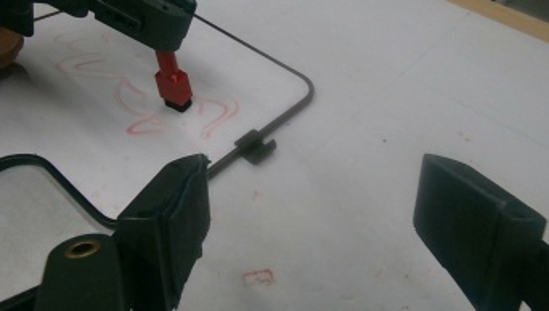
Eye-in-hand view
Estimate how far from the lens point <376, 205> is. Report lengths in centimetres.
I'd say 18.5 cm.

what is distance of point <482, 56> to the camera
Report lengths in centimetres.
The depth is 29.2 cm.

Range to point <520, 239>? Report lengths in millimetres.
69 mm from the camera.

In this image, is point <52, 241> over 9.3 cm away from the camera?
yes

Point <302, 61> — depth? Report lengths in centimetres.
26.8 cm from the camera.

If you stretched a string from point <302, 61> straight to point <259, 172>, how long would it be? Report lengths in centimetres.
Somewhere around 11.3 cm.

